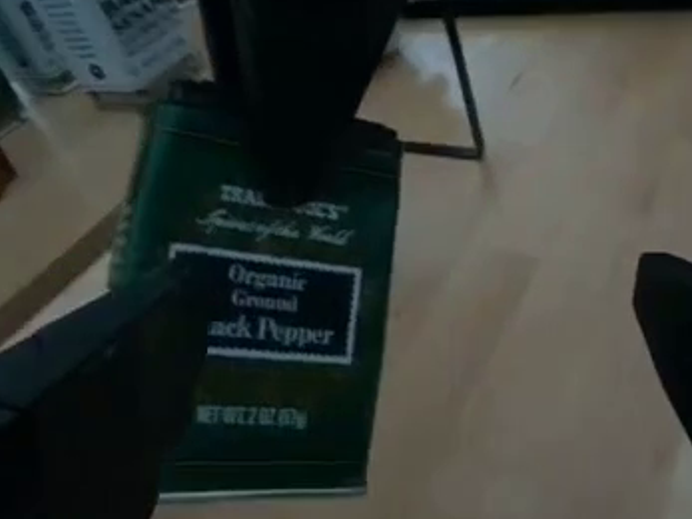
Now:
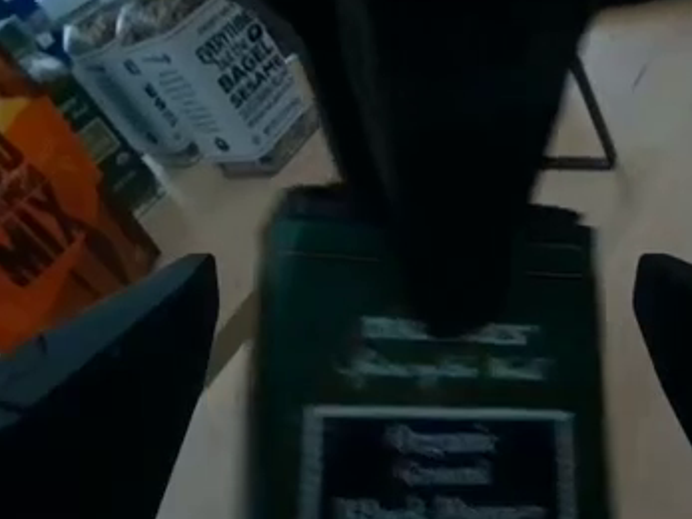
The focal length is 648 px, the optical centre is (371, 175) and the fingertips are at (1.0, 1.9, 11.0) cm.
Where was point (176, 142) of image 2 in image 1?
[48, 69]
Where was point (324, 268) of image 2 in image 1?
[194, 145]
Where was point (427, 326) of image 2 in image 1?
[266, 196]
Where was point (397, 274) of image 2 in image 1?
[250, 154]
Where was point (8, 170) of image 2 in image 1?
out of view
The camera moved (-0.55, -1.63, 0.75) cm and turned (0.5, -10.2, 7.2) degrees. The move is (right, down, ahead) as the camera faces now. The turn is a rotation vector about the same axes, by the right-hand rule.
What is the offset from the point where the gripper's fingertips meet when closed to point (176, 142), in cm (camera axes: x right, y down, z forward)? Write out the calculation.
Match in image 1: (48, 69)
Lens distortion: small
Corrected for the turn = (48, 69) rotated by (-0.5, 10.2, -7.2) degrees = (172, 113)
Parallax in y = 113 - 142 = -29 px
Pixels from centre = 113 - 175 = -62 px
Depth = (focal length * move down - pixels from centre * move ahead) / parallax = (648 * (-1.63) - (-62) * 0.75) / (-29) = (-1056.24 - (-46.5)) / (-29) = -1009.74 / (-29) = 34.8 cm
Right of the camera = (x - centre x) * depth / focal length = (176 - 371) * 34.8 / 648 = -10.5 cm
Down from the camera = (y - centre y) * depth / focal length = (142 - 175) * 34.8 / 648 = -1.8 cm
From the fingertips = (right, down, depth) - fingertips = (-10.5, -1.8, 34.8) - (1.0, 1.9, 11.0) = (-11.5, -3.7, 23.8) cm
Would closing now pinch that exact spot? no
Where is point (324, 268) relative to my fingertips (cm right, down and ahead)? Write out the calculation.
Match in image 1: (194, 145)
Lens distortion: small
Corrected for the turn = (194, 145) rotated by (-0.5, 10.2, -7.2) degrees = (311, 166)
Parallax in y = 166 - 268 = -102 px
Pixels from centre = 166 - 175 = -9 px
Depth = (focal length * move down - pixels from centre * move ahead) / parallax = (648 * (-1.63) - (-9) * 0.75) / (-102) = (-1056.24 - (-6.75)) / (-102) = -1049.49 / (-102) = 10.3 cm
Right of the camera = (x - centre x) * depth / focal length = (324 - 371) * 10.3 / 648 = -0.7 cm
Down from the camera = (y - centre y) * depth / focal length = (268 - 175) * 10.3 / 648 = 1.5 cm
From the fingertips = (right, down, depth) - fingertips = (-0.7, 1.5, 10.3) - (1.0, 1.9, 11.0) = (-1.7, -0.4, -0.7) cm
Would closing now pinch that exact spot? yes
